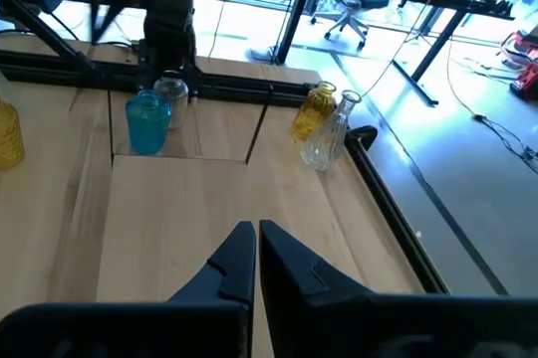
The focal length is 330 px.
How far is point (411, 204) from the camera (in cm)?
196.2
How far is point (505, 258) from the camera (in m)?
1.812
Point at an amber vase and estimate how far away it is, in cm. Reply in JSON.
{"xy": [317, 107], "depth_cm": 61.9}
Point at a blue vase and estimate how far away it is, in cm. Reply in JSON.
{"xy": [149, 112], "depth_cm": 49.1}
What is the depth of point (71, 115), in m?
0.566
